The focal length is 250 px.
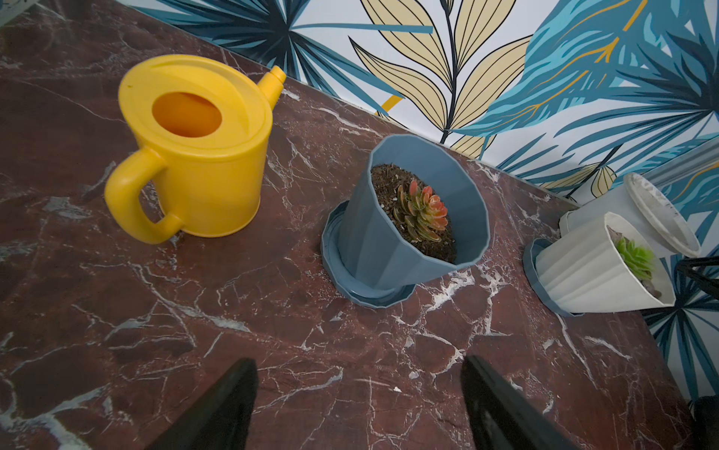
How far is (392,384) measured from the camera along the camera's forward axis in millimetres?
268

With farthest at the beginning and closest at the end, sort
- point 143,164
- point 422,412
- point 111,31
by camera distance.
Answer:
point 111,31, point 422,412, point 143,164

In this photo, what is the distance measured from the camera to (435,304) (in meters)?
0.336

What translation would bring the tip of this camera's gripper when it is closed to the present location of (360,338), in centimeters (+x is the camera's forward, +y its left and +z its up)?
(18.0, -0.2, -6.7)

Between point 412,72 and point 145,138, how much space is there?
0.412 metres

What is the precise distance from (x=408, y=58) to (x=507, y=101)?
0.702 feet

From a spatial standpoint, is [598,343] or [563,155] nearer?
[598,343]

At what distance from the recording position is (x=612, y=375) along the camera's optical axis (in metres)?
0.424

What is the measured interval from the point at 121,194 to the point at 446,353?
1.121 feet

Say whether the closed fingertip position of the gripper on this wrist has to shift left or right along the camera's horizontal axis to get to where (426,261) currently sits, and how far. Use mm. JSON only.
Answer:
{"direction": "right", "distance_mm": 53}

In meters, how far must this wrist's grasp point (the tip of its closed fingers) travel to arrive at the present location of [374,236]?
0.126

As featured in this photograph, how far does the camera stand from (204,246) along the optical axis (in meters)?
0.252

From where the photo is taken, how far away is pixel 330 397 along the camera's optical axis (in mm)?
239

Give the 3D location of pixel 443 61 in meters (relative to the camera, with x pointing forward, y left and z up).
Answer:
(0.426, -0.143, 0.256)

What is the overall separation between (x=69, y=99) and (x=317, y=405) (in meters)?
0.381

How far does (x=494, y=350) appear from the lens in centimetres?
34.4

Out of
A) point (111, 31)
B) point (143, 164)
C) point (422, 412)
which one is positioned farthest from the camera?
point (111, 31)

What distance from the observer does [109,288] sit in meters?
0.208

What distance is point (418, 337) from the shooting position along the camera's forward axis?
0.999 feet

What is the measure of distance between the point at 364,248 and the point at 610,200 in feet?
1.862

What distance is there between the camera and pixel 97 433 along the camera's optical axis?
0.565 feet

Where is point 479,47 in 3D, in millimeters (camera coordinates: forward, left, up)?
(409, -196, 267)

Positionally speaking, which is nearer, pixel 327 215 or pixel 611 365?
pixel 327 215

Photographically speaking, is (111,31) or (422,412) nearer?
(422,412)

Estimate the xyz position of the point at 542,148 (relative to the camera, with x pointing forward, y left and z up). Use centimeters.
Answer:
(57.4, -41.8, 16.1)

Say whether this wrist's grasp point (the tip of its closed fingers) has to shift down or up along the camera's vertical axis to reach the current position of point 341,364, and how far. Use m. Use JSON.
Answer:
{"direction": "down", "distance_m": 0.083}

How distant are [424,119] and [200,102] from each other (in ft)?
1.405
